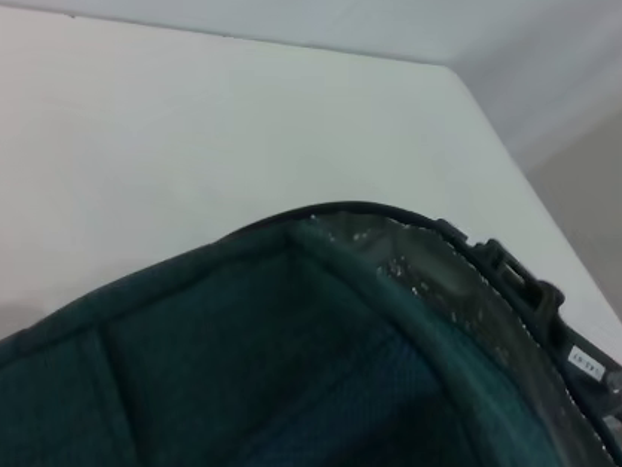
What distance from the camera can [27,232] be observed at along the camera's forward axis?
1.301 ft

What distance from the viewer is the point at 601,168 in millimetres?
1670

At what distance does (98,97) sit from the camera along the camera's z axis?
478mm

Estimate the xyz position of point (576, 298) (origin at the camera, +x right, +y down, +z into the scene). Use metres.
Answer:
(0.240, 0.059, 0.822)

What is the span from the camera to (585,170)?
1.687m

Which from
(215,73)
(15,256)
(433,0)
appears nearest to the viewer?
(15,256)

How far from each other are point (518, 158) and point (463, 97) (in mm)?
683

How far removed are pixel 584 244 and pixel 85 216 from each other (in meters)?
1.433

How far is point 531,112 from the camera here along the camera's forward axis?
49.78 inches

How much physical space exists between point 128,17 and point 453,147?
354 mm

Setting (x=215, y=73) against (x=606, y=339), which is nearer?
(x=215, y=73)

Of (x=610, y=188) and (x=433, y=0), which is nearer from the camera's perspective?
(x=433, y=0)

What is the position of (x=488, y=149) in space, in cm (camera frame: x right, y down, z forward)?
(16.7, -7.9, 84.8)

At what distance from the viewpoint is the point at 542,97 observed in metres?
1.212

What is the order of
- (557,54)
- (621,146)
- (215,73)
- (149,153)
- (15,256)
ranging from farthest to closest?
(621,146)
(557,54)
(215,73)
(149,153)
(15,256)

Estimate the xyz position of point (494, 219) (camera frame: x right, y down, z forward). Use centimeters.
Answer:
(15.8, -1.2, 77.6)

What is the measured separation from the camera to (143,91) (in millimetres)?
507

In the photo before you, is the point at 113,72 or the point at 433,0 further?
the point at 433,0

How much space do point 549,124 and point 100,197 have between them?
108.2 centimetres

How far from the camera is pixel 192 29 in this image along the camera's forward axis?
1.872 feet

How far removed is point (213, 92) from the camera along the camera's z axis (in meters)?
0.558

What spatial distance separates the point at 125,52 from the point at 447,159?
0.337m

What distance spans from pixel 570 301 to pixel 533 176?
0.954m
